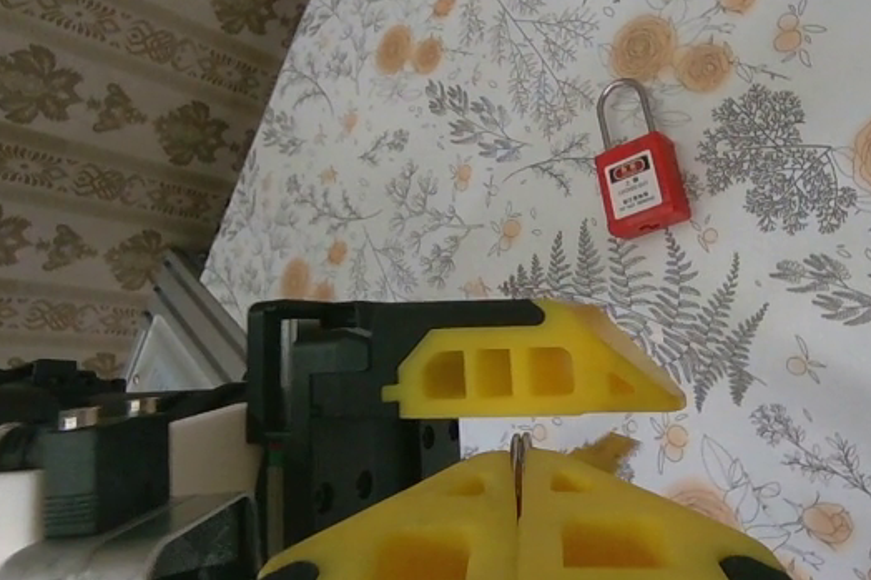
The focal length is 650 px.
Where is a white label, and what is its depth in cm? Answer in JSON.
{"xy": [630, 180], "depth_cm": 33.4}
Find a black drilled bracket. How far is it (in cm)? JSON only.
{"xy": [346, 452], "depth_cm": 15.2}
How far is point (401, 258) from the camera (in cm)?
45.7
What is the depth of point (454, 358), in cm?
14.8
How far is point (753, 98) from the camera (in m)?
0.322
